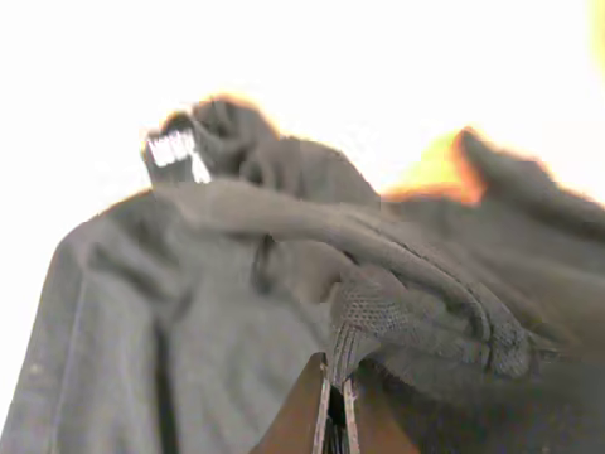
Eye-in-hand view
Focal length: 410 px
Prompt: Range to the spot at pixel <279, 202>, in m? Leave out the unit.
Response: 0.264

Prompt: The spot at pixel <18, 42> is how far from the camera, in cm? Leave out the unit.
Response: 31.4

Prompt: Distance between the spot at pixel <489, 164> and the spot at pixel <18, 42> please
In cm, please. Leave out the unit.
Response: 37.6

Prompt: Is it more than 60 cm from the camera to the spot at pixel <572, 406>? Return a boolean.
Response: False

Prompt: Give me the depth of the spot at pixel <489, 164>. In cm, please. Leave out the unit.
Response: 34.0

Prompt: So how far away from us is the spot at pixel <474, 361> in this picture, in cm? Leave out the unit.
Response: 26.7

